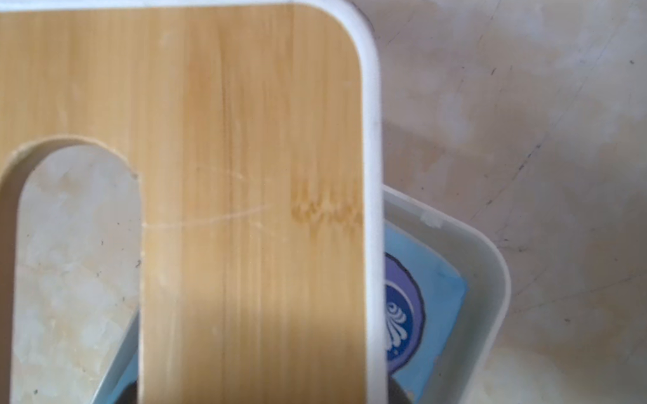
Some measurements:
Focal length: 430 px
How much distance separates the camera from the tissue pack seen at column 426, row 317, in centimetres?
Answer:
16.4 cm
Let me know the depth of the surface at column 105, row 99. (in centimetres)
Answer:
7.5 cm
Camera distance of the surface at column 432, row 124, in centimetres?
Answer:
23.4 cm
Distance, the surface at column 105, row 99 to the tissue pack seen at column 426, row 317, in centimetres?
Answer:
13.1 cm
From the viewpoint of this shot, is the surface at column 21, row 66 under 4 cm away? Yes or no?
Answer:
no
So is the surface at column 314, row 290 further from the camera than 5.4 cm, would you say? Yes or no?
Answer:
yes
